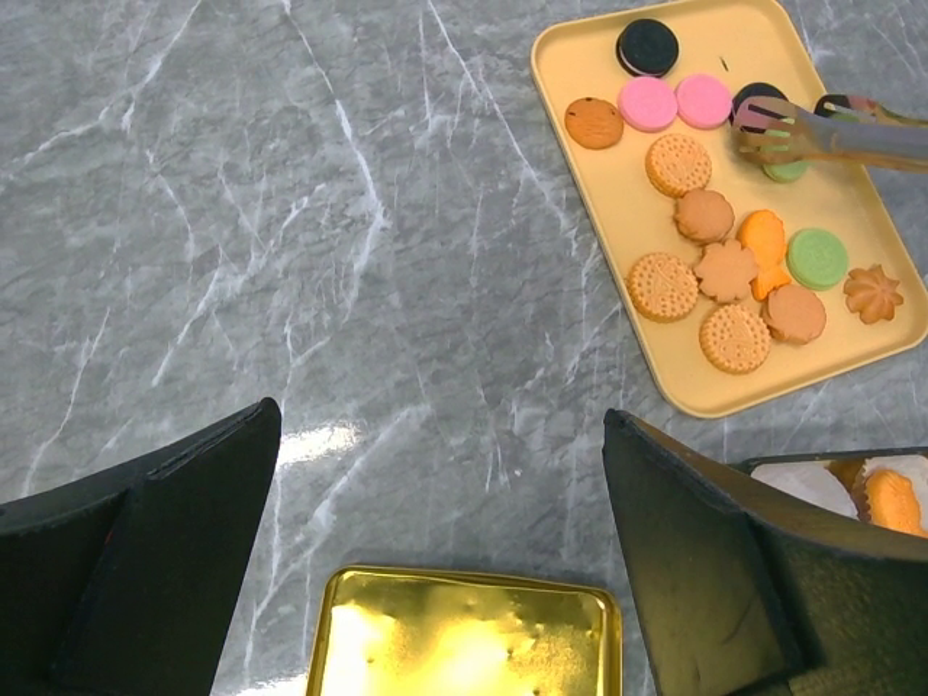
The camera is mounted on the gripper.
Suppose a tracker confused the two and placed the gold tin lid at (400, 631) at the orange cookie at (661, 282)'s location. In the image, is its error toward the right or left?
right
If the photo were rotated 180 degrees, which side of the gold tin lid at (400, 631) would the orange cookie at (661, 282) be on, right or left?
left
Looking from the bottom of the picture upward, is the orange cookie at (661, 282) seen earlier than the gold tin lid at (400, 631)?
no
